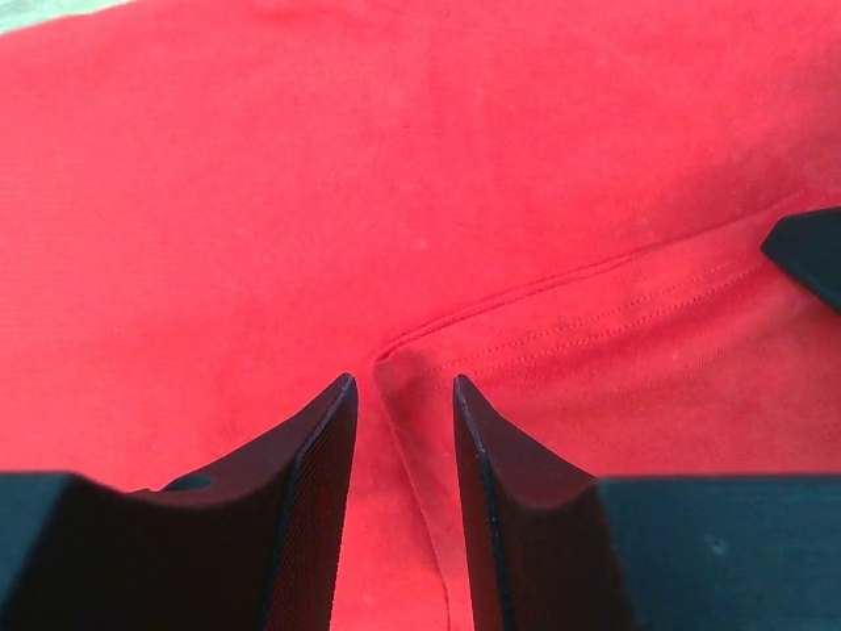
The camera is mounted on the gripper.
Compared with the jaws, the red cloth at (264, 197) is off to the left.
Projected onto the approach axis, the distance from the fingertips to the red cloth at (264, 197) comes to 2.6 in.
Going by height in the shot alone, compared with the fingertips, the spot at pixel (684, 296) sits higher.
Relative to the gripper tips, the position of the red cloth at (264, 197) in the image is higher.
